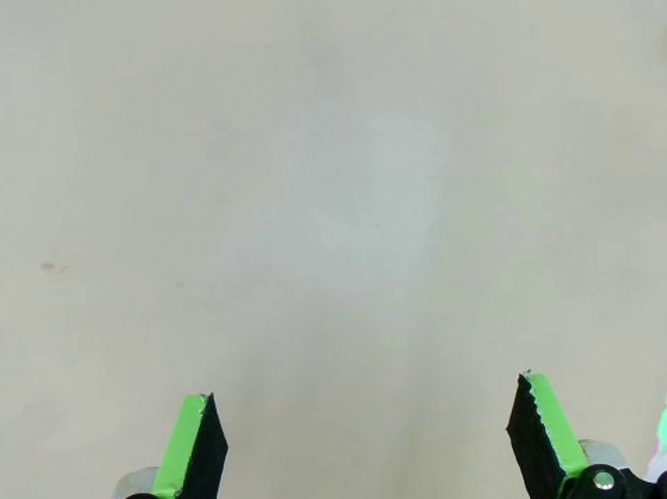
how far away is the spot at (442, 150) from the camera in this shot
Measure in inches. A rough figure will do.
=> approximately 12 inches
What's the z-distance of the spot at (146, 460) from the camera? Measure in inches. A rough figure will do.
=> approximately 11 inches
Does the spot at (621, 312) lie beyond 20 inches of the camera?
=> no
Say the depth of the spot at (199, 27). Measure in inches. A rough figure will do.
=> approximately 12 inches
